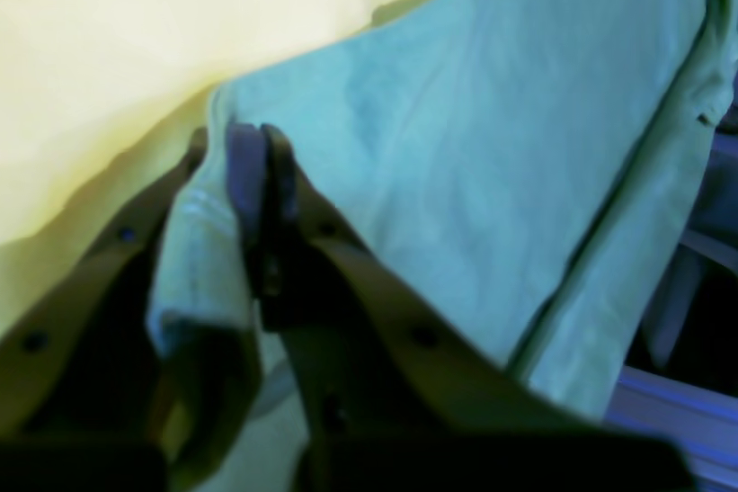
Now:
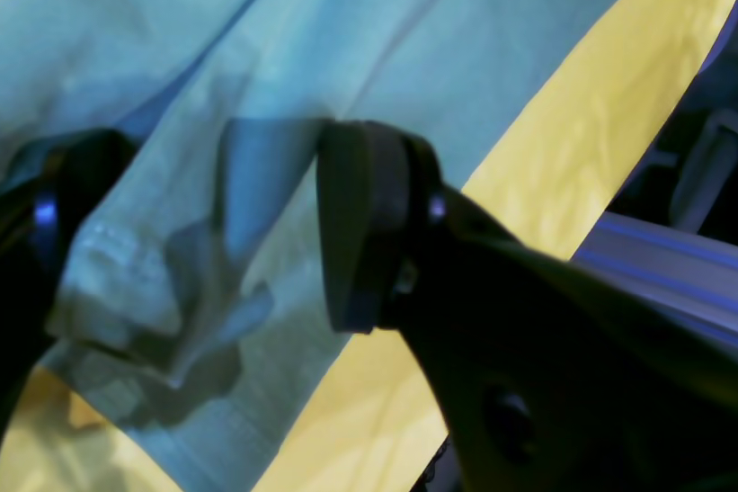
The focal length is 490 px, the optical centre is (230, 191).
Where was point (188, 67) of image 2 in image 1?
hidden
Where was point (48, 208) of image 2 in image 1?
moved
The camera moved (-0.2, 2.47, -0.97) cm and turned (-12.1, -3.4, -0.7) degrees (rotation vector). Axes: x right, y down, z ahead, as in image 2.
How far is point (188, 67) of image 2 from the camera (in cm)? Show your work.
In image 1: hidden, so can't triangulate
Depth: about 11.7 cm
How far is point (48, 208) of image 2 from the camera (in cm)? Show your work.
In image 1: it moved, so can't triangulate
Depth: about 8.4 cm
